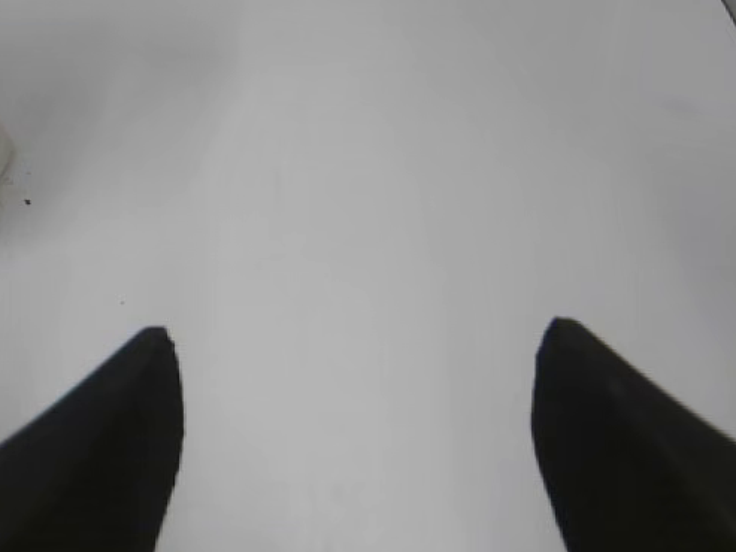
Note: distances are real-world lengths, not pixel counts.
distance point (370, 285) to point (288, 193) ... 3.3 in
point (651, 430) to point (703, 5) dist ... 21.3 in
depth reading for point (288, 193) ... 17.2 in
